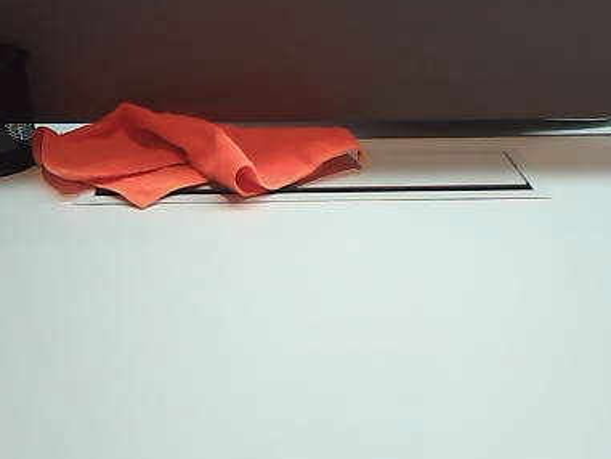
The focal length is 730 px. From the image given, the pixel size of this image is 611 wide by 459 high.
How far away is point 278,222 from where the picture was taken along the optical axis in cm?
56.7

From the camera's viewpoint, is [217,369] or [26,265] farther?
[26,265]

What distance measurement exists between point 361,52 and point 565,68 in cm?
19.8

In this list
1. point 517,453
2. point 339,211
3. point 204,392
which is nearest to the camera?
point 517,453

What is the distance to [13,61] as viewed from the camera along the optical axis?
642 mm

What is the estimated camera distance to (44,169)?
2.189 ft

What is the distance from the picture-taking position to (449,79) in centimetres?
69.6

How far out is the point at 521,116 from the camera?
2.353 feet

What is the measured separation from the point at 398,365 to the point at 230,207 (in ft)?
0.781

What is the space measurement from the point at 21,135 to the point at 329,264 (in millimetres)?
333

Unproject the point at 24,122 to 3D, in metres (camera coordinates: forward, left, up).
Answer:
(0.669, 0.253, 0.097)

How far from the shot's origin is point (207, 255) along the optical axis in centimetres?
52.0

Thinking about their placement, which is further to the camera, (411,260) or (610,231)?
(610,231)

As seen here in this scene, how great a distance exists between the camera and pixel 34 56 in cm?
68.4

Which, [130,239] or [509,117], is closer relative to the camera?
[130,239]

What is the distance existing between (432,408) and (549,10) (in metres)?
0.442

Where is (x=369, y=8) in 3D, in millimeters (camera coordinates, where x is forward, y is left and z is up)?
(661, -59, 202)

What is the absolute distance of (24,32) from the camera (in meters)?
0.673

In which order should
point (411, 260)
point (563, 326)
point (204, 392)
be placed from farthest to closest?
point (411, 260) → point (563, 326) → point (204, 392)

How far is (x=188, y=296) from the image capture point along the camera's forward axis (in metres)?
0.471

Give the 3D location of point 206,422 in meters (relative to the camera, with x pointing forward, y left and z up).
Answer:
(0.366, 0.049, -0.096)

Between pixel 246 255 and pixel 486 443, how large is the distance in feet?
0.753

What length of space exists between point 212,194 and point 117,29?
0.622 ft
